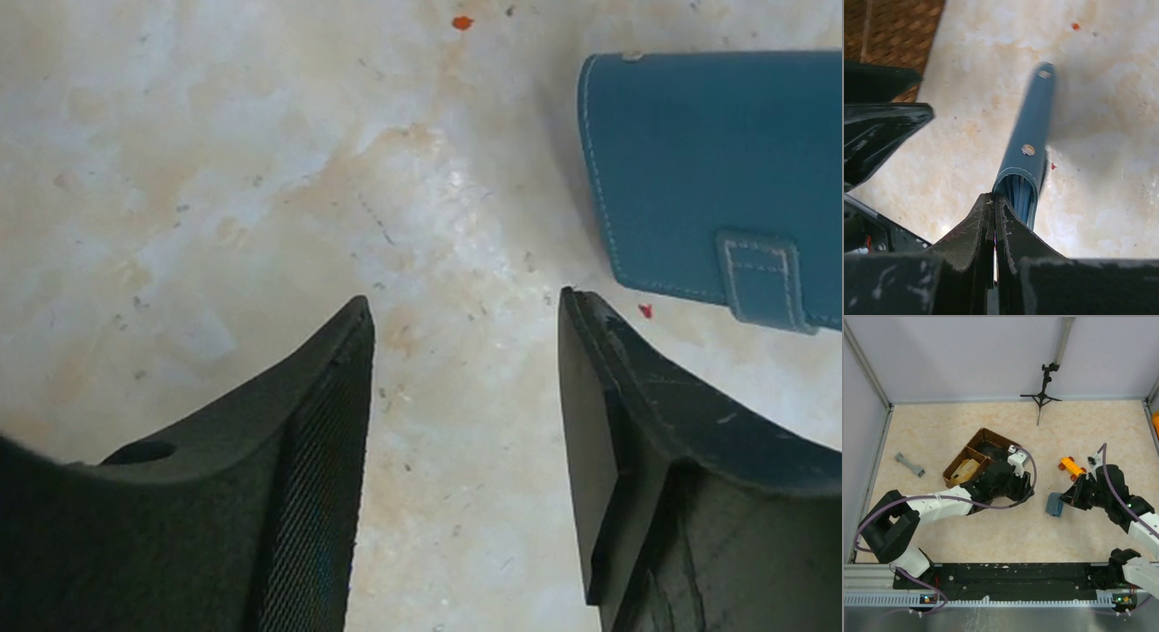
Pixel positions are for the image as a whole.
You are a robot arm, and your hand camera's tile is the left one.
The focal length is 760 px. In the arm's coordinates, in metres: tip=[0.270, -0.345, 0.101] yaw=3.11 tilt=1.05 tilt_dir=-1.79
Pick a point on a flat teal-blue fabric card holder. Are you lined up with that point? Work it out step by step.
Flat teal-blue fabric card holder: at (788, 189)
Where the gripper would land if lowered vertically: (387, 316)
Error right in the image ≈ 0.083 m
Error up in the image ≈ 0.032 m
Image right, in the arm's axes = (cos(yaw), sin(yaw)) = (cos(3.11), sin(3.11)) = (-1.000, 0.032)
Image up, in the arm's axes = (-sin(yaw), cos(yaw)) = (-0.032, -1.000)
Move = error right × image right + error up × image up = 0.083 × (-1.000, 0.032) + 0.032 × (-0.032, -1.000) = (-0.084, -0.029) m
Target = tip + move = (0.270, -0.345) + (-0.084, -0.029) = (0.186, -0.374) m
Distance to move = √((-0.084)² + (-0.029)²) = 0.089 m
Lined up (within 0.02 m)? 0.089 ≥ 0.02, so no
